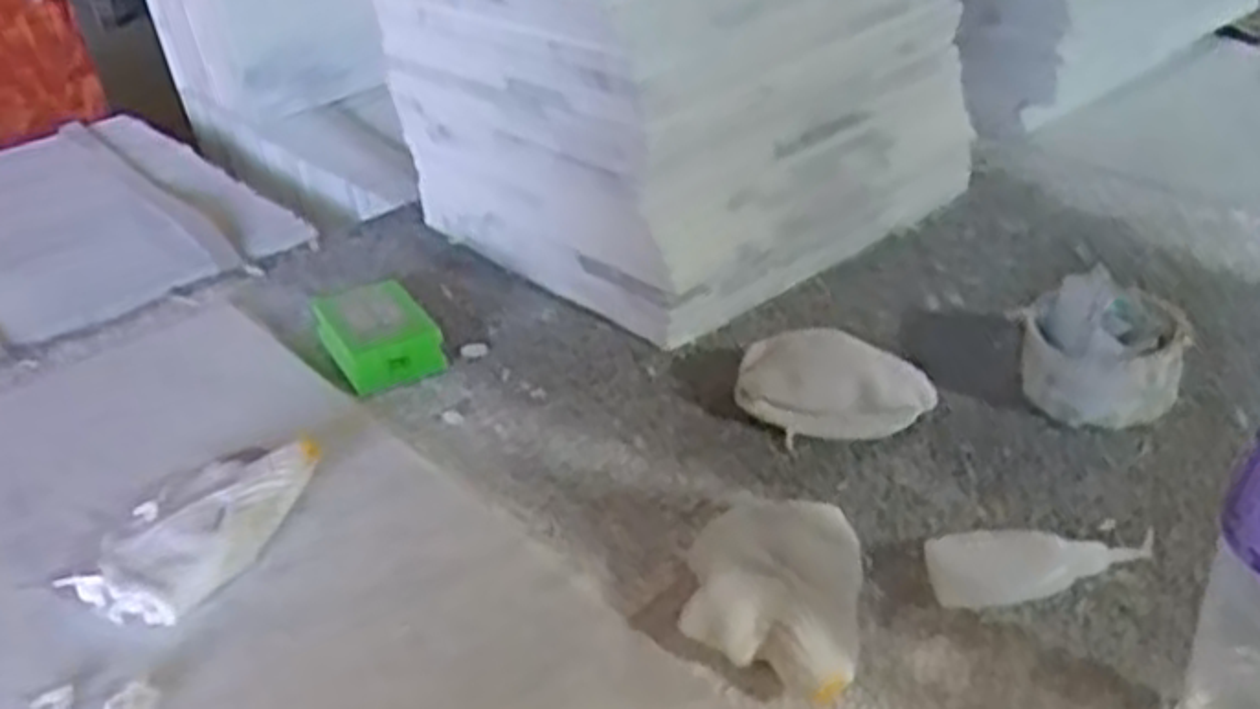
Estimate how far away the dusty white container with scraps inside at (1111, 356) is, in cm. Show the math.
Opposite edges: (1021, 343), (1192, 343)
Real span ≈ 9.5 cm
Apparent span = 1192 - 1021 = 171 px
Focal length ≈ 1220 px
Distance = focal length · real span / apparent span = 1220 · 9.5 / 171 = 67.8 cm
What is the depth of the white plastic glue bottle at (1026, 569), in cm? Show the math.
Opposite edges: (928, 575), (1153, 546)
Real span ≈ 10.6 cm
Apparent span = √((1153 - 928)² + (575 - 546)²) = 227 px
Distance = focal length · real span / apparent span = 1220 · 10.6 / 227 = 57.0 cm
